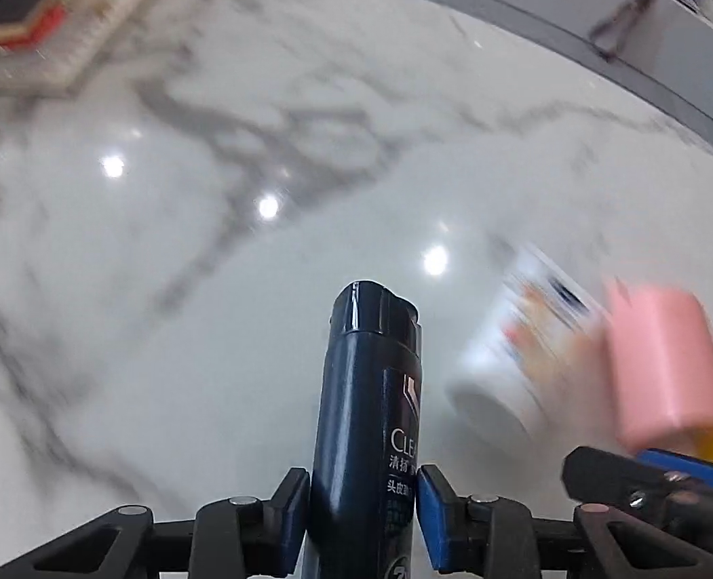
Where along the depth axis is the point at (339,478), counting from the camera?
12.3 cm

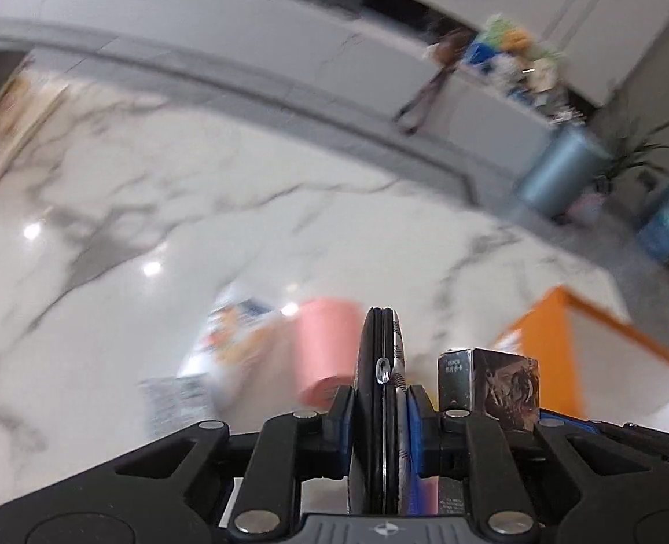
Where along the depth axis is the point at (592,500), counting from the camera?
5.4 cm

